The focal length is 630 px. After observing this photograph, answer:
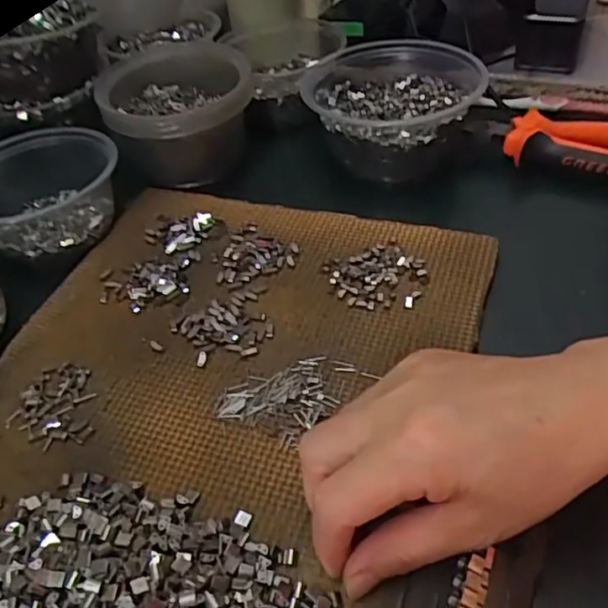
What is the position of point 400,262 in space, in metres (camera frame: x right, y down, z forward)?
(0.061, -0.026, 0.394)

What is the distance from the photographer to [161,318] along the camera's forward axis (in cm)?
38.4

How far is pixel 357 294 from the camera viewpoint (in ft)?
1.242

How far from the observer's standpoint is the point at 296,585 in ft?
0.853

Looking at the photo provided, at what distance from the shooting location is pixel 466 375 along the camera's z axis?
24.8 cm

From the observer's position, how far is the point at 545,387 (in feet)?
0.788

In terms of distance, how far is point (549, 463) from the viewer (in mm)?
228

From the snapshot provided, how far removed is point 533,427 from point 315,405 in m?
0.125

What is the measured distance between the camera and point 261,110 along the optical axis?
20.78 inches

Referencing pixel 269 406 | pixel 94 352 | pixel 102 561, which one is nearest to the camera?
pixel 102 561

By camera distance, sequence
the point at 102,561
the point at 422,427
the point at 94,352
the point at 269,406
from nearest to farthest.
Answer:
the point at 422,427 → the point at 102,561 → the point at 269,406 → the point at 94,352

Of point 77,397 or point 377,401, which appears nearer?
point 377,401

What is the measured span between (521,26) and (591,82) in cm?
8.0

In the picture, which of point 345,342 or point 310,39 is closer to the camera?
point 345,342

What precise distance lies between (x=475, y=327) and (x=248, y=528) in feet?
0.553

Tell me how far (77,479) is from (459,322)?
0.722 ft

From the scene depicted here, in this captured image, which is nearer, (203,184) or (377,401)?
(377,401)

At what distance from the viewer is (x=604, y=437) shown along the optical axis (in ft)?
0.760

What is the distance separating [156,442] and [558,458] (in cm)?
19.3

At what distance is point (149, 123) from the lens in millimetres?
439

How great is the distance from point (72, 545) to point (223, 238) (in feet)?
0.745

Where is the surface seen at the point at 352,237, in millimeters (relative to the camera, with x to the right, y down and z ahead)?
(32, -45, 421)

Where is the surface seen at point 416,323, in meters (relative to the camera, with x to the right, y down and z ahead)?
(0.065, 0.011, 0.360)
